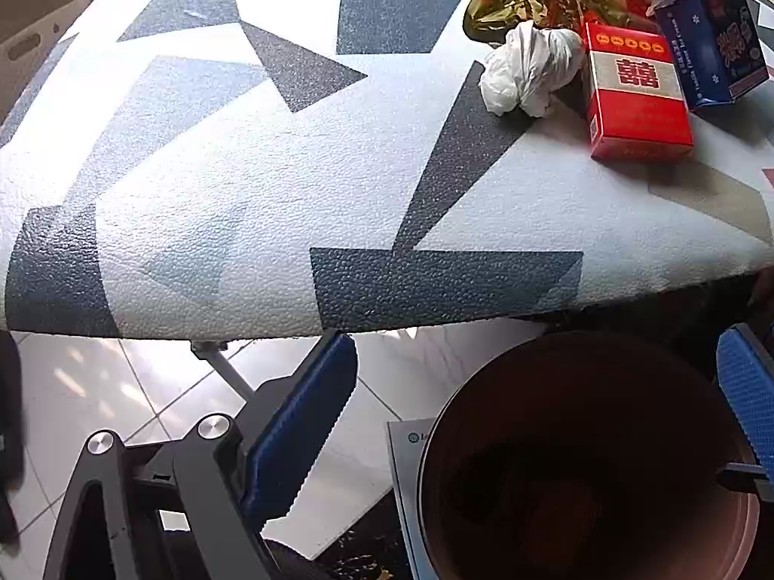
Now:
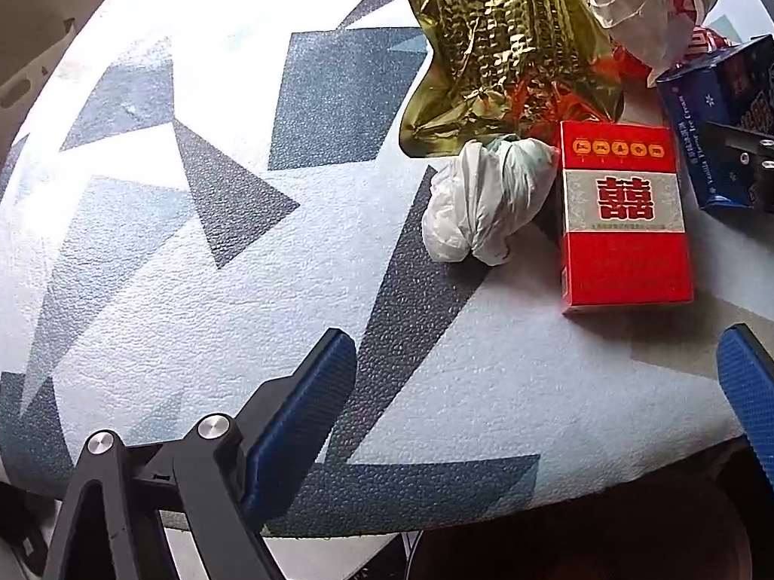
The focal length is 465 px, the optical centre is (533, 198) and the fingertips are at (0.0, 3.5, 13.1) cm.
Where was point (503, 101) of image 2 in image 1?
[540, 9]
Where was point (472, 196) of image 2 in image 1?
[526, 54]
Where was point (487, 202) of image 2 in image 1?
[537, 59]
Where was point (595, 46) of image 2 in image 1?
out of view
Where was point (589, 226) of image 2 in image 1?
[612, 86]
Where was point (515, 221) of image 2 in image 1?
[556, 79]
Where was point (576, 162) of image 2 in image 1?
[599, 47]
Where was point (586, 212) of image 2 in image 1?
[609, 78]
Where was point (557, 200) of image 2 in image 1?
[585, 74]
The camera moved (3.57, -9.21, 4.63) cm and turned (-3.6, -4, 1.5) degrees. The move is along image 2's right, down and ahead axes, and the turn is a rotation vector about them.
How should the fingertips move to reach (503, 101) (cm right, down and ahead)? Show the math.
Same point in image 1: (540, 9)
Lens distortion: too large to triangulate
Depth by eye ≈ 22.8 cm
Right of the camera = (x - centre x) * depth / focal length = (503 - 533) * 22.8 / 465 = -1.5 cm
Down from the camera = (y - centre y) * depth / focal length = (101 - 198) * 22.8 / 465 = -4.8 cm
From the fingertips = (right, down, depth) - fingertips = (-1.5, -4.8, 22.8) - (0.0, 3.5, 13.1) = (-1.5, -8.3, 9.7) cm
Would closing now pinch that exact spot? no
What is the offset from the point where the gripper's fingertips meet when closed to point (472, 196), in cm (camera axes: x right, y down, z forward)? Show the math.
Same point in image 1: (526, 54)
Lens distortion: small
Without the rotation = (526, 54) rotated by (3.6, 4, -1.5) degrees = (554, 21)
Disparity in y = 21 - 196 = -175 px
Pixels from centre = 21 - 198 = -177 px
Depth = (focal length * move down - pixels from centre * move ahead) / disparity = (465 * (-9.21) - (-177) * 4.63) / (-175) = (-4282.65 - (-819.51)) / (-175) = -3463.14 / (-175) = 19.8 cm
Right of the camera = (x - centre x) * depth / focal length = (472 - 533) * 19.8 / 465 = -2.6 cm
Down from the camera = (y - centre y) * depth / focal length = (196 - 198) * 19.8 / 465 = -0.1 cm
From the fingertips = (right, down, depth) - fingertips = (-2.6, -0.1, 19.8) - (0.0, 3.5, 13.1) = (-2.6, -3.6, 6.7) cm
Would closing now pinch that exact spot? no
